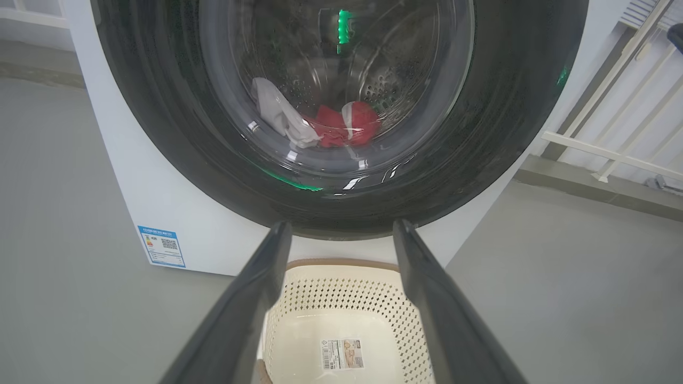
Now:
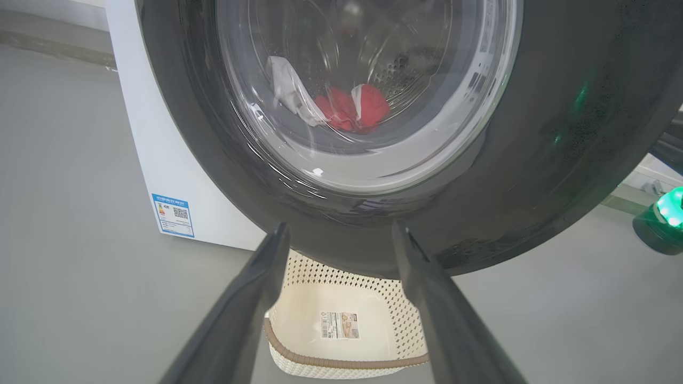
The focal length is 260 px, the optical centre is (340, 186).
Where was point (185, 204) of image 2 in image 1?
[173, 234]
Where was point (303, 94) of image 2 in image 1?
[290, 116]
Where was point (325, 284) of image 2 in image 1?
[325, 309]
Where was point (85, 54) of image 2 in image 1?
[72, 80]
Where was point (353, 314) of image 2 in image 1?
[356, 341]
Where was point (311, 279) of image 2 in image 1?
[310, 305]
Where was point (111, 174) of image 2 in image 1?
[99, 203]
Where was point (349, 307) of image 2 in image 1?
[351, 333]
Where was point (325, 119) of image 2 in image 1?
[316, 138]
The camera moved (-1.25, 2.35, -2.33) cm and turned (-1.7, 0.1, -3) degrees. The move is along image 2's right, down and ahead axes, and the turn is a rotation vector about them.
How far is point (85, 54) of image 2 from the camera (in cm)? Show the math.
In image 1: (72, 80)
Lens distortion: too large to triangulate
Depth by eye ≈ 86.9 cm
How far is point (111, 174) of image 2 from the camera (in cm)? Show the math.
In image 1: (99, 203)
Lens distortion: too large to triangulate
Depth by eye ≈ 64.1 cm
